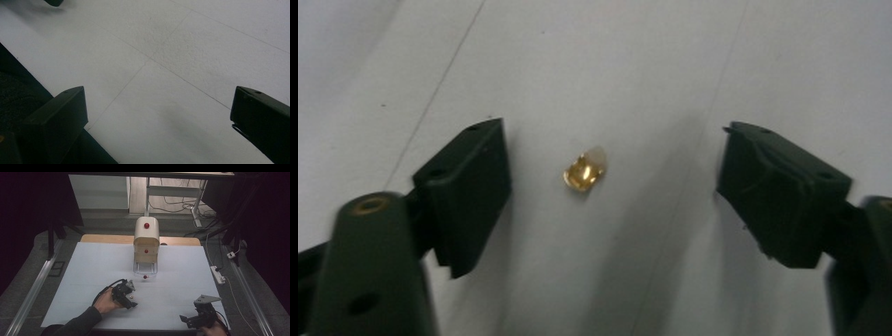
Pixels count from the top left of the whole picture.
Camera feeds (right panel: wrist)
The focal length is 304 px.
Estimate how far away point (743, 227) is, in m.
0.102
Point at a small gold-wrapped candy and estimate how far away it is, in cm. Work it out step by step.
Pixel: (582, 170)
Edge pixels: (576, 159), (599, 180)
Apparent span = sqrt((599 - 576)^2 + (180 - 159)^2) = 31 px
Real span ≈ 1.0 cm
Depth = focal length * real span / apparent span = 304 * 1.0 / 31 = 9.8 cm
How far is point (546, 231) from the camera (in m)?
0.100
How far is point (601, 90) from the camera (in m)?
0.107
